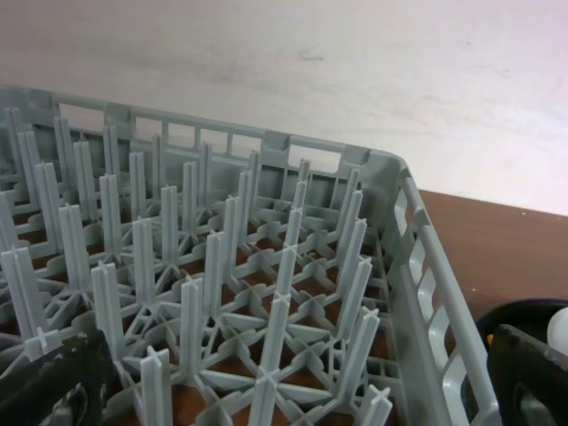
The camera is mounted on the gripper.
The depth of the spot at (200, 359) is 261 mm.
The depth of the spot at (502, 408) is 87 mm.
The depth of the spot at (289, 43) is 541 mm.
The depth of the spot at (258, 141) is 509 mm.
